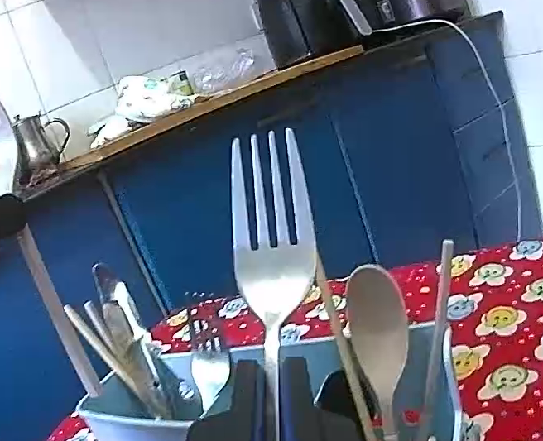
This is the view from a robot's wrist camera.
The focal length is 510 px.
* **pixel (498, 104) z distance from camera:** 136.5 centimeters
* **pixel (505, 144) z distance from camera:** 138.9 centimeters
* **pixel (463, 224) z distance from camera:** 128.6 centimeters
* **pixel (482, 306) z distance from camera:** 38.3 centimeters
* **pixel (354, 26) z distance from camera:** 117.8 centimeters
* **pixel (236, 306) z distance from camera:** 56.4 centimeters
